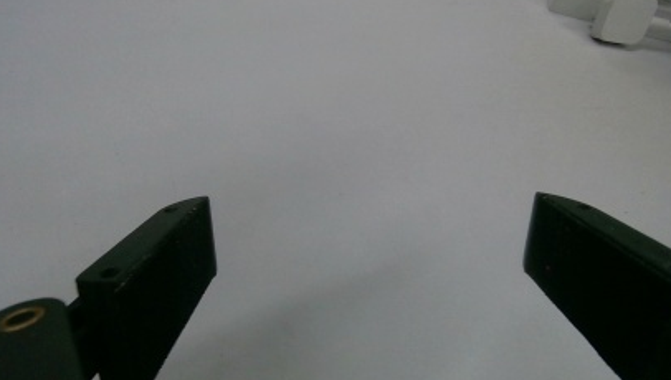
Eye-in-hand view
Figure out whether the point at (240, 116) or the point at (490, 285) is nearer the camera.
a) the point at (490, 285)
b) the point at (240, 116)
a)
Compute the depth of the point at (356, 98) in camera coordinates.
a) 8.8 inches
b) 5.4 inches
a)
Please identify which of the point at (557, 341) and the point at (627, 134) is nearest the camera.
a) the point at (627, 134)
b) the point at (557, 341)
b)
